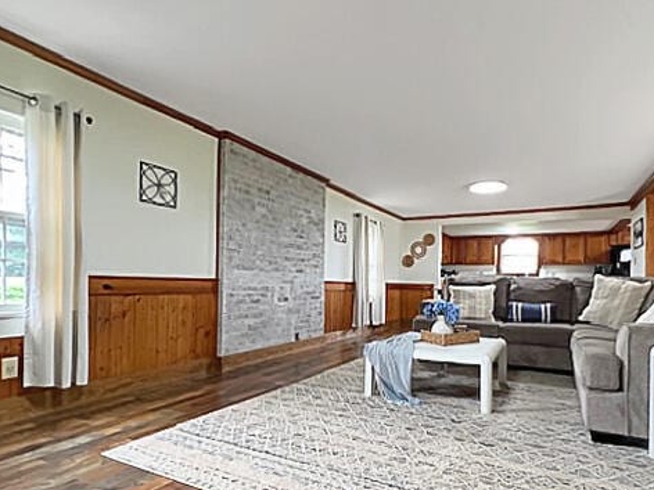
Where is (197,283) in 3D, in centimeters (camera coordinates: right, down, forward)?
(-115, 34, 446)

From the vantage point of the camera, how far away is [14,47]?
3.03 meters

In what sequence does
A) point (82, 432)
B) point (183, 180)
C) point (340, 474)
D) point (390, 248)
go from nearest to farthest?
point (340, 474) → point (82, 432) → point (183, 180) → point (390, 248)

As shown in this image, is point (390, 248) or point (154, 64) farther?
point (390, 248)

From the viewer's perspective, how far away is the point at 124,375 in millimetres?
3705

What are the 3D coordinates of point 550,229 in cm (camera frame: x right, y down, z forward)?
(472, -34, 983)

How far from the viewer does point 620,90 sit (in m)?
3.24

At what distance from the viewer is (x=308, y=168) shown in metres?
5.96

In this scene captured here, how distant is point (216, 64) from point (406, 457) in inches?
104

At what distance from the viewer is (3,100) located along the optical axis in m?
2.97

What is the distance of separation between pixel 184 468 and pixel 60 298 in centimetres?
151

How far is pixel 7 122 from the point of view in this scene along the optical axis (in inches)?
121

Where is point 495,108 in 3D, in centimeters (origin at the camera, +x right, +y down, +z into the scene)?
(134, -108, 373)

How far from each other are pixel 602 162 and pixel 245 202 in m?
3.89

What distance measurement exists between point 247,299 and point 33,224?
7.55 ft

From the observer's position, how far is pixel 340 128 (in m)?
4.41

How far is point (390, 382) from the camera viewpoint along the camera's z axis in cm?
342

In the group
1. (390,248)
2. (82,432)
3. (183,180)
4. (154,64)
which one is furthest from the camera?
(390,248)

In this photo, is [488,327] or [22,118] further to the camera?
[488,327]

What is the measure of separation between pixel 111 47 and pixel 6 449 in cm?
230

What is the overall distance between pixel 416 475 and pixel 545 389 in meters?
2.07

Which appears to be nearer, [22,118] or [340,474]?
[340,474]

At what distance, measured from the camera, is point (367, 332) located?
7.83m
